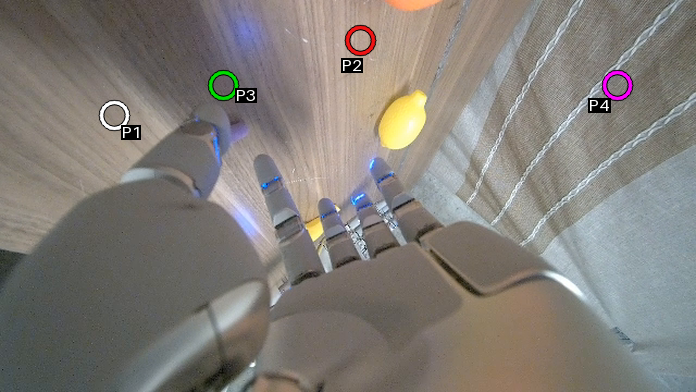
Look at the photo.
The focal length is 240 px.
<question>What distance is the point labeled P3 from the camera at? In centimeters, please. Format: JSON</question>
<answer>{"estimate_cm": 15.9}</answer>
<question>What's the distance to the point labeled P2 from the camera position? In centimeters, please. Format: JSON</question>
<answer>{"estimate_cm": 21.6}</answer>
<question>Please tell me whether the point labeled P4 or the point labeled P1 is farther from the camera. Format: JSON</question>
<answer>{"estimate": "point labeled P4"}</answer>
